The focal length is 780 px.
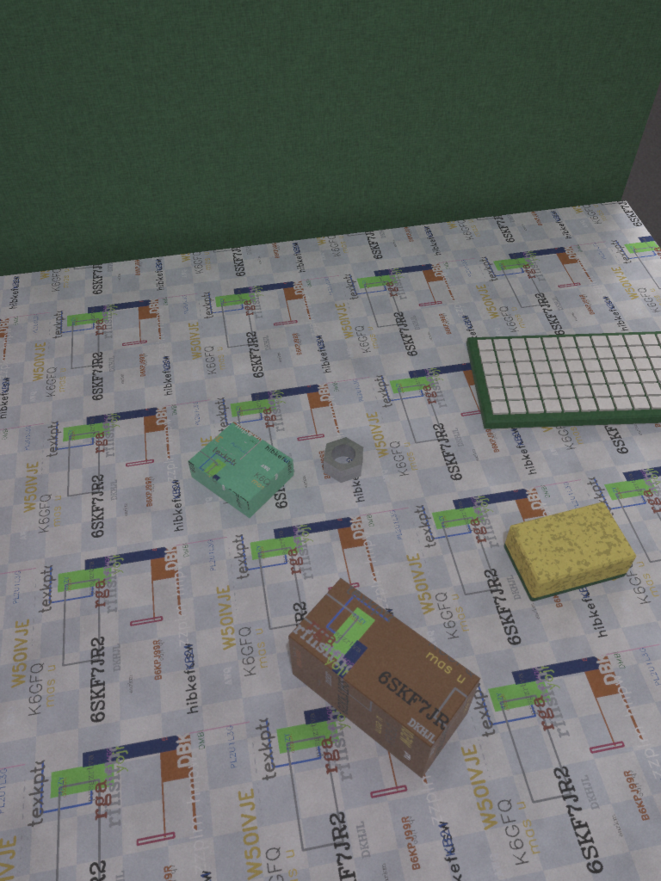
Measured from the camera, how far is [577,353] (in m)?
0.882

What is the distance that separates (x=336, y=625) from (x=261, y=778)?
13.6 cm

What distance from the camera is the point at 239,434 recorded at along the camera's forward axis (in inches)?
31.34

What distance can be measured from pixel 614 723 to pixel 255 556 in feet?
1.131

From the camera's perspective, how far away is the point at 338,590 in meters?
0.630

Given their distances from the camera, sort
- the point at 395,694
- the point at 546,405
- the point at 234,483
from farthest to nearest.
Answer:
the point at 546,405, the point at 234,483, the point at 395,694

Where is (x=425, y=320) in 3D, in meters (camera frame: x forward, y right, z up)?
(0.942, 0.115, 0.146)

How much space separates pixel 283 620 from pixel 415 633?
0.143 meters

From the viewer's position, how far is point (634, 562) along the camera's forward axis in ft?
2.406

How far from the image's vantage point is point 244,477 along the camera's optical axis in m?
0.762

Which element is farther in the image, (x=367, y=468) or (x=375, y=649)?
(x=367, y=468)

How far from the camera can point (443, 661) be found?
1.943ft

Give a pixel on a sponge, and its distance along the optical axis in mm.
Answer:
(568, 551), 699 mm

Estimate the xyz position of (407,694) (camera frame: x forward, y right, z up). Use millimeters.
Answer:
(576, 57, -189)

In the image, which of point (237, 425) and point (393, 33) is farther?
point (393, 33)

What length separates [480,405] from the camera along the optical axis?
846 mm

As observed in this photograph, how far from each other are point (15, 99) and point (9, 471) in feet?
1.359

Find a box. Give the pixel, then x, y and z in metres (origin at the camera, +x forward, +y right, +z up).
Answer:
[241, 468], at (0.769, -0.088, -0.028)

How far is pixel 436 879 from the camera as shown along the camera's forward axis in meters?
0.570
